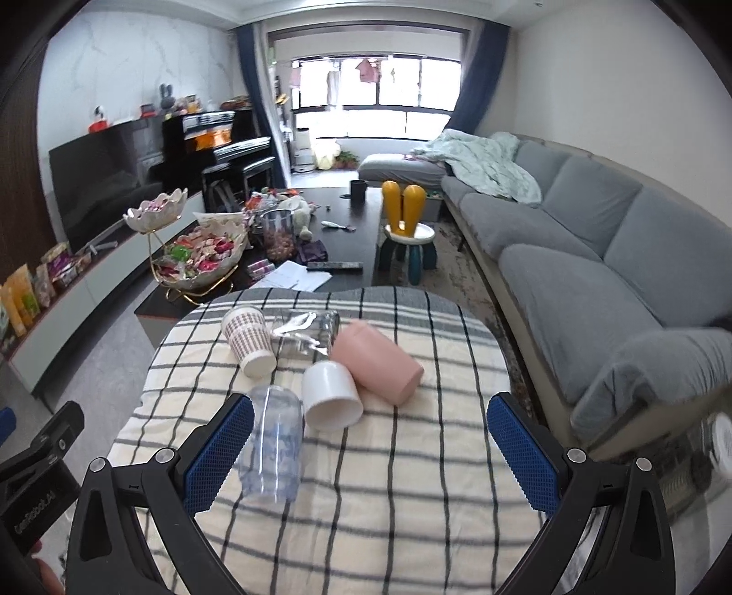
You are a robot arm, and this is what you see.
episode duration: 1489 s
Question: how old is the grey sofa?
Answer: Can't tell the sofa's age from a photo.

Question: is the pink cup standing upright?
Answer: No, it's lying on its side.

Question: If I'm looking through this camera, how far away is the dark coffee table at 347,219? Roughly is fine.
Answer: 112 cm

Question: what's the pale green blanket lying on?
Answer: on the grey sofa

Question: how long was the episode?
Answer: The episode lasted 1489 s.

